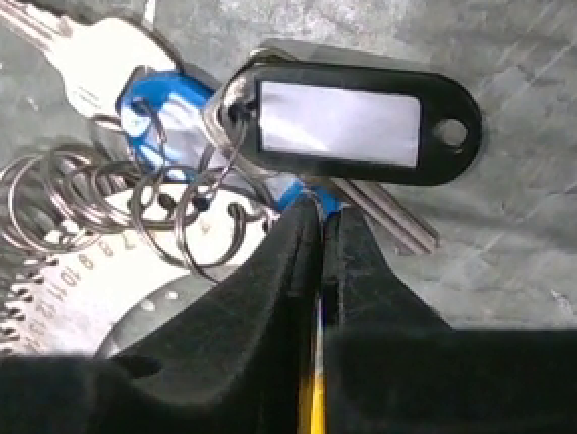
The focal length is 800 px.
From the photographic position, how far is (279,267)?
4.32 inches

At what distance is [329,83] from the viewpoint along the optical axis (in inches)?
5.64

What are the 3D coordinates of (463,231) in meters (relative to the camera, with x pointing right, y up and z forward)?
(0.034, -0.003, 0.155)

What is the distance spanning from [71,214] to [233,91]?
2.16 inches

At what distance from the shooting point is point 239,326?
0.091m

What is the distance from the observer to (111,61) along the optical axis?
0.160m

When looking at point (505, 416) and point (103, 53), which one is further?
point (103, 53)

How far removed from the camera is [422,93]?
0.456ft

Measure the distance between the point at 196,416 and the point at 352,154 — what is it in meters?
0.108

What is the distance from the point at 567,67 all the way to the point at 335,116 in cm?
4.3

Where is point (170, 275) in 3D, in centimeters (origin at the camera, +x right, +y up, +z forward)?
(-2.7, -1.3, 18.7)

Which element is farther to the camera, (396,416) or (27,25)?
(27,25)

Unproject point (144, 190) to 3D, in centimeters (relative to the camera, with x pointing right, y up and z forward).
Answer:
(-3.0, 0.6, 17.1)

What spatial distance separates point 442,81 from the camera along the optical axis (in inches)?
5.39

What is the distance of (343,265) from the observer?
110 millimetres

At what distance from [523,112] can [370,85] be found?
0.091 ft

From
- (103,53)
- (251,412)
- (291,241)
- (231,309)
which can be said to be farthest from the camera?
(103,53)

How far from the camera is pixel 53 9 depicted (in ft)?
0.524

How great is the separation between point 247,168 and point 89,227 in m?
0.045

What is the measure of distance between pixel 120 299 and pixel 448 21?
0.352 ft

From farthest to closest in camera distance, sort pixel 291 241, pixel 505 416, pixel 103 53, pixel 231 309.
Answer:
pixel 103 53, pixel 291 241, pixel 231 309, pixel 505 416

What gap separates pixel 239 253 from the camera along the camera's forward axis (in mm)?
174

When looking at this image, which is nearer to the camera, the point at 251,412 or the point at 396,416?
the point at 396,416
